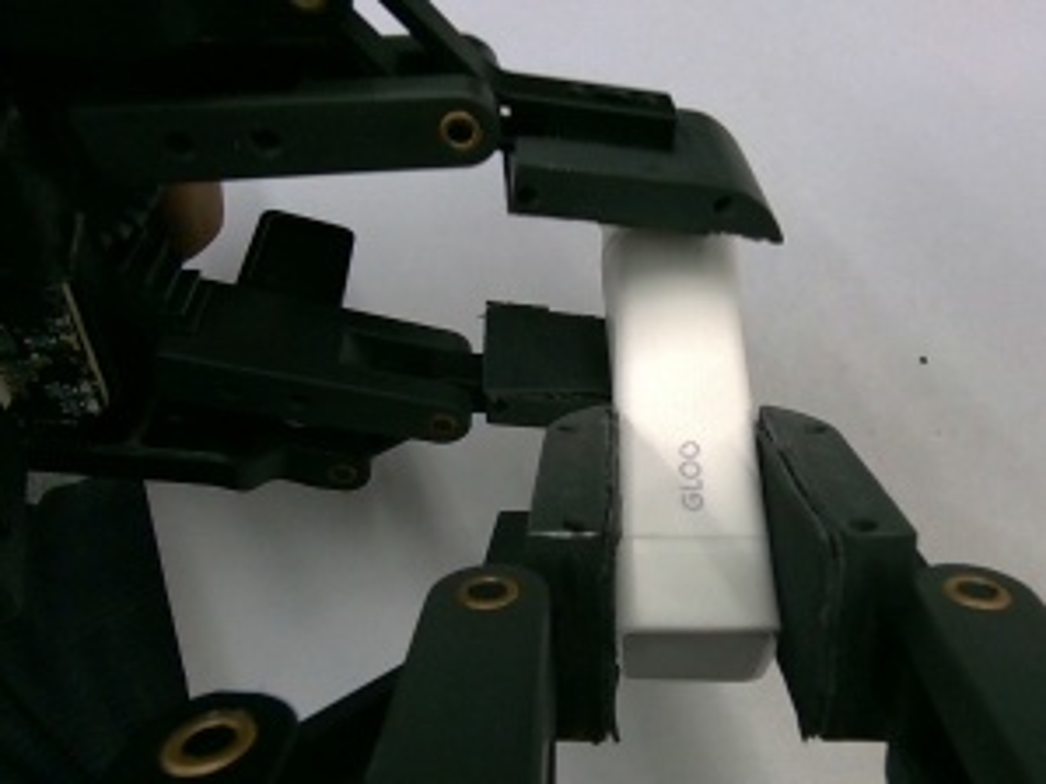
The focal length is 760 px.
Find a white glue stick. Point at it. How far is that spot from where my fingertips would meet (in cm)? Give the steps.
Where the fingertips would meet: at (678, 463), depth ≈ 11.2 cm
White glue stick: at (694, 575), depth ≈ 7.6 cm
Forward = object depth - fingertip depth = 7.6 - 11.2 = -3.6 cm
Right of the fingertips ≈ -0.1 cm
Down from the fingertips ≈ 0.9 cm
Distance = sqrt(forward^2 + right^2 + down^2) = sqrt((-3.6)^2 + (-0.1)^2 + 0.9^2) = 3.7 cm
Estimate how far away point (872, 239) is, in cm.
21.3
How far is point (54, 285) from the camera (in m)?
0.098
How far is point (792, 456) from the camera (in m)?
0.080
